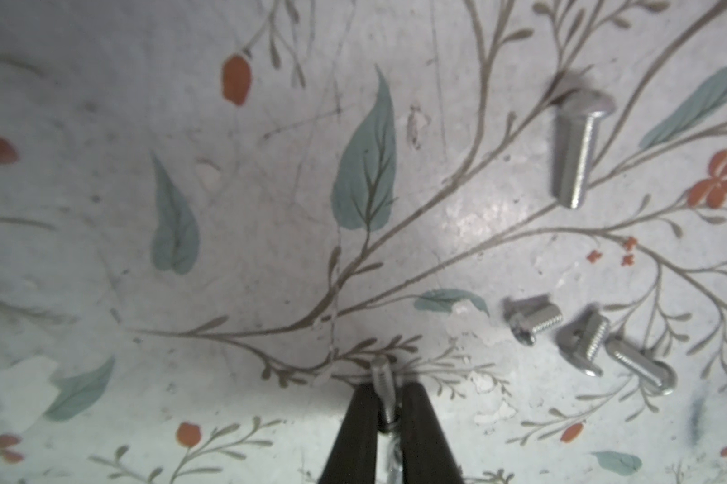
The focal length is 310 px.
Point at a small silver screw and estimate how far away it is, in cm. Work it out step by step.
Position in the image: (581, 355)
Edges: (577, 368), (609, 326)
Span in pixels = √((609 − 577)² + (368 − 326)²) = 53 px
Actual span ≈ 1.6 cm
Distance = focal length × actual span ÷ span in pixels = 310 × 1.6 ÷ 53 = 9.4 cm
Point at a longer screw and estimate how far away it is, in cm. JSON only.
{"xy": [381, 372], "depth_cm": 9.1}
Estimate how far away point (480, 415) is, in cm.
10.5
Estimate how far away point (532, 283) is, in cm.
8.6
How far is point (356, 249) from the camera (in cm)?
7.6
